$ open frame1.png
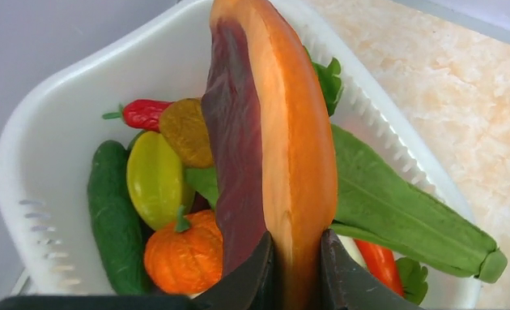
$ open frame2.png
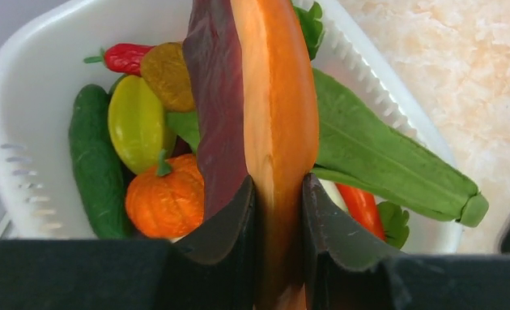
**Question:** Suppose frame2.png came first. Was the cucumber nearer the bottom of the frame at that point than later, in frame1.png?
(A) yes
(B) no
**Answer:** B

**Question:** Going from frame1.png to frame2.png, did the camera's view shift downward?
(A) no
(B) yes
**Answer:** B

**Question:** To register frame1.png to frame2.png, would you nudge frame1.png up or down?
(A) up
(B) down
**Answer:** A

